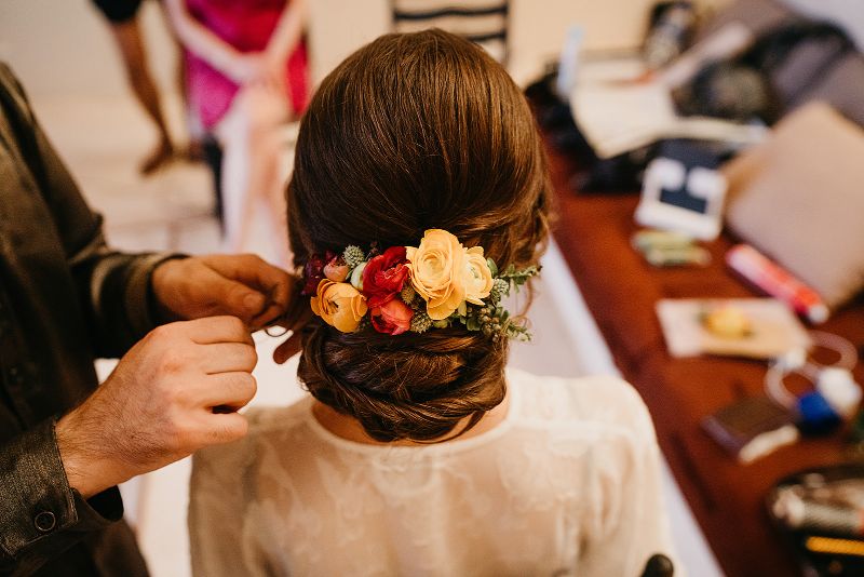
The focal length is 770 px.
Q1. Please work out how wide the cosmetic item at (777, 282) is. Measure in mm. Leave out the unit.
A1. 35

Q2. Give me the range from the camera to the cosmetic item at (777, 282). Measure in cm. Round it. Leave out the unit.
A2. 92

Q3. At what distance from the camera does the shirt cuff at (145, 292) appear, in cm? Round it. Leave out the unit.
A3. 53

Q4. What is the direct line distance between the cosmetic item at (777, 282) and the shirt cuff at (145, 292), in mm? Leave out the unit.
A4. 725

